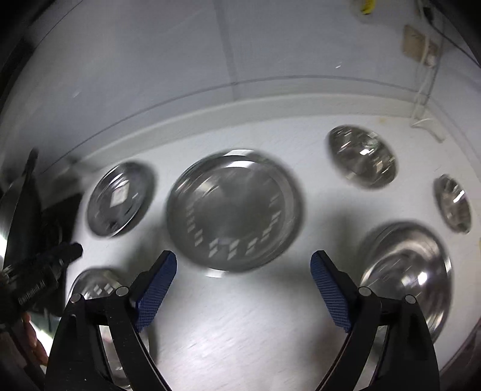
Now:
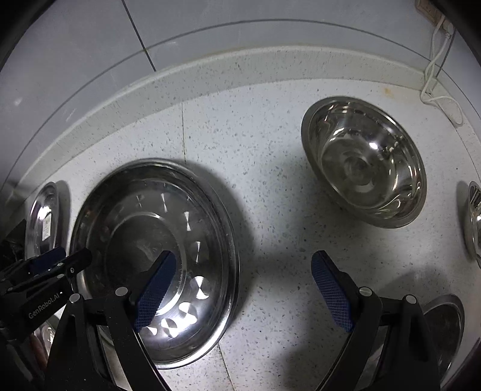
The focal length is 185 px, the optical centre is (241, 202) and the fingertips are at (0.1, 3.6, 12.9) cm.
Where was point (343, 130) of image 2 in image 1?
[348, 144]
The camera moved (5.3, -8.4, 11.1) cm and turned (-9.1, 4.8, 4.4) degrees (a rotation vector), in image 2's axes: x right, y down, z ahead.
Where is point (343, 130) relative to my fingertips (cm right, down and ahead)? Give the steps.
Same point in image 1: (348, 144)
Lens distortion: too large to triangulate
Estimated depth ≈ 15.3 cm
Right of the camera ≈ 10.1 cm
Down from the camera ≈ -7.1 cm
From the fingertips = (right, down, depth) − fingertips = (10.1, -7.1, 15.3) − (0.1, 3.6, 12.9) = (10.0, -10.7, 2.4) cm
Would the fingertips close on that exact spot? no
